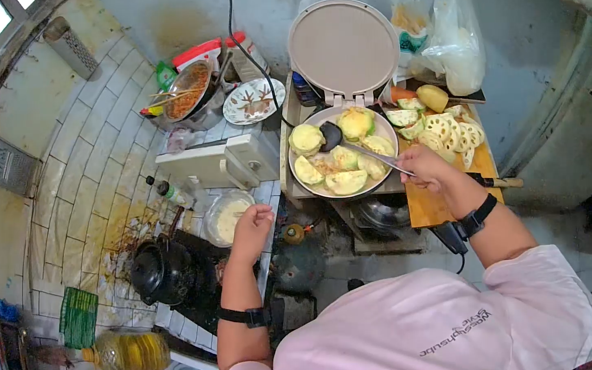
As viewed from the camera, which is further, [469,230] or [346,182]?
[346,182]

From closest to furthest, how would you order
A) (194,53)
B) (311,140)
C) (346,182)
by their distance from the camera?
(346,182) → (311,140) → (194,53)

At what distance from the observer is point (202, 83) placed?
0.727 meters

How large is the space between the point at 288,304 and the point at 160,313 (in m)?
0.577

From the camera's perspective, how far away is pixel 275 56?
0.768 metres

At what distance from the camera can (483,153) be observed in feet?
1.706

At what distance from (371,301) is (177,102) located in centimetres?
74.5

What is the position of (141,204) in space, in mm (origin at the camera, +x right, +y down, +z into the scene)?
(-574, 63, 800)

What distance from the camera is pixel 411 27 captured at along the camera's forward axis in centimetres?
49.0

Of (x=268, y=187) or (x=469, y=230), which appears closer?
(x=469, y=230)

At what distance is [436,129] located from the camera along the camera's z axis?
0.555 metres

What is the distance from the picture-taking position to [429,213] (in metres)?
0.516

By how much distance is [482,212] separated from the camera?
33.7cm

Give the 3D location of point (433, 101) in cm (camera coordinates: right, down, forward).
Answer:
(35.5, -22.5, 55.9)

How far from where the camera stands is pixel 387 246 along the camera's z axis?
127.3 cm

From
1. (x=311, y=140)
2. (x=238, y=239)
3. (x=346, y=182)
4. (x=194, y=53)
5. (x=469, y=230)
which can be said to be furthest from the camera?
(x=194, y=53)

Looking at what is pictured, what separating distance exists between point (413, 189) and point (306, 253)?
2.355 ft

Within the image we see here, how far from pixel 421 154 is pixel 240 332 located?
0.456m

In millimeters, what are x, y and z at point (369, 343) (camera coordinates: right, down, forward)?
(83, 185, 241)

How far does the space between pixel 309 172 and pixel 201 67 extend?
49.1cm

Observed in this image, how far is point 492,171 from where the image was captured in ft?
1.626

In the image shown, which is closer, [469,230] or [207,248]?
[469,230]

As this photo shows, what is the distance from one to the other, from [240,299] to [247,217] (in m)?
0.159
